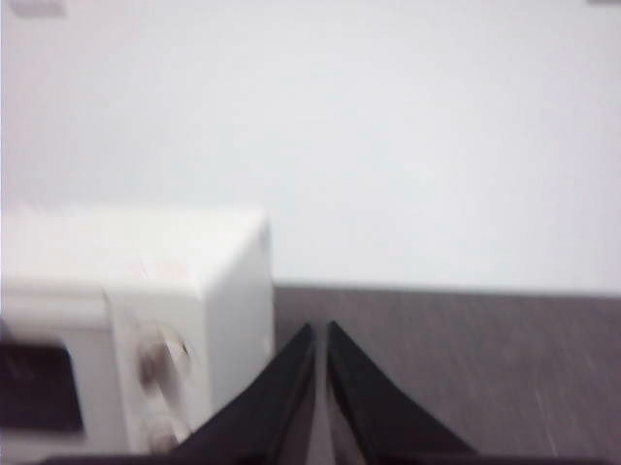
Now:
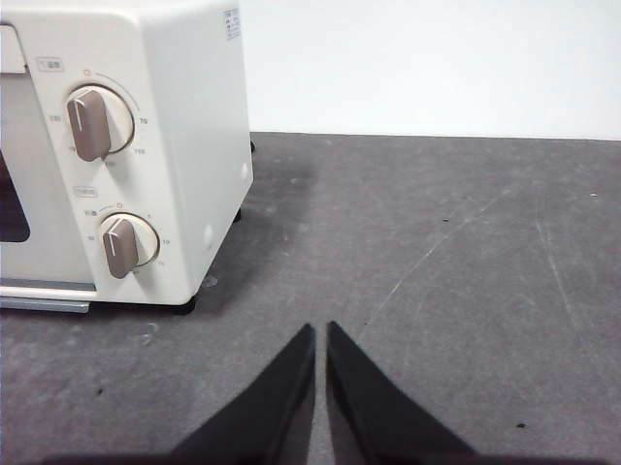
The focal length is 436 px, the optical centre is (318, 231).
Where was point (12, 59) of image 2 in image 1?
[100, 319]
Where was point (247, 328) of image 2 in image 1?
out of view
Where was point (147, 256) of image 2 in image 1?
hidden
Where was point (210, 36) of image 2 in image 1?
[249, 266]
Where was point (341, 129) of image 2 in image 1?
[352, 283]
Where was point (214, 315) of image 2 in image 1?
out of view
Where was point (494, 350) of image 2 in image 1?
out of view
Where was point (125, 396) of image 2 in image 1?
out of view
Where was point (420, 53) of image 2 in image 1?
[422, 225]
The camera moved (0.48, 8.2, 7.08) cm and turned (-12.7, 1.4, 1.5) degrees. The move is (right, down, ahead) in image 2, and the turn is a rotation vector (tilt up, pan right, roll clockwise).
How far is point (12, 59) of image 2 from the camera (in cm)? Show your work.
Same point in image 1: (100, 319)
Lens distortion: small
Corrected for the turn = (100, 319) rotated by (12.7, -1.4, -1.5) degrees = (92, 227)
Disparity in y = 227 - 59 = 168 px
Pixels from centre = 227 - 231 = -4 px
Depth = (focal length * move down - pixels from centre * move ahead) / disparity = (436 * 8.2 - (-4) * 7.08) / 168 = (3575.2 - (-28.32)) / 168 = 3603.52 / 168 = 21.4 cm
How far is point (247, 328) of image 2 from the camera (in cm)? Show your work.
Same point in image 1: out of view, so can't triangulate
Depth ≈ 31.3 cm
